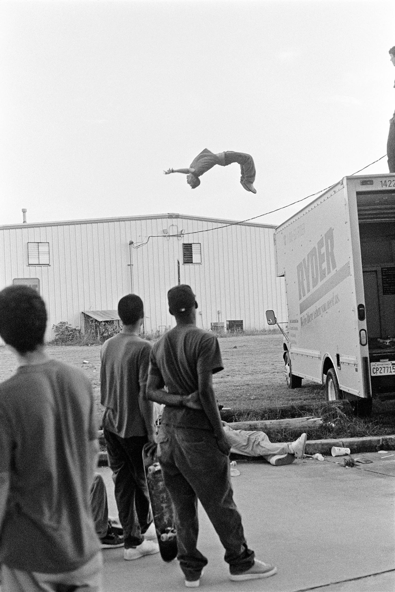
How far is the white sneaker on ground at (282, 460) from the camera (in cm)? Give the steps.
Opposite edges: (268, 461), (295, 457)
Physical span ≈ 29.5 cm
Apparent span = √((295 − 268)² + (461 − 457)²) = 27 px
Focal length ≈ 650 px
Distance from the camera = focal length × physical span / apparent span = 650 × 29.5 / 27 = 710.2 cm
